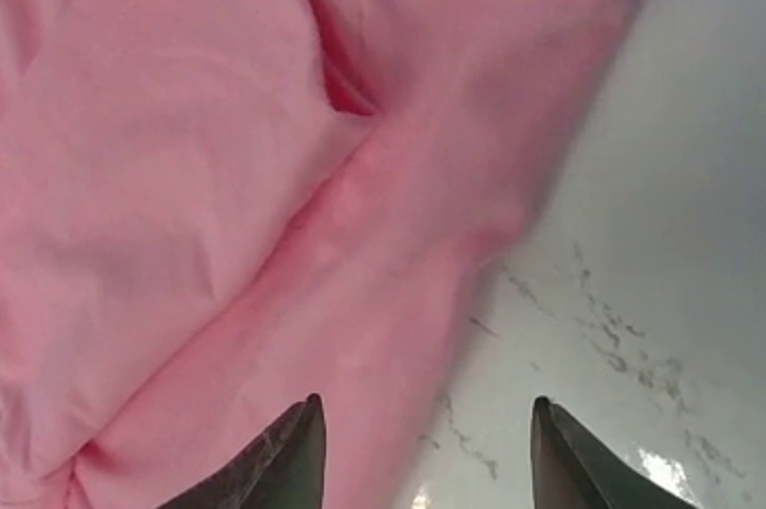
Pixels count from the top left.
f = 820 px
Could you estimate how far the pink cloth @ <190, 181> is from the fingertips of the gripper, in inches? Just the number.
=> 4.2
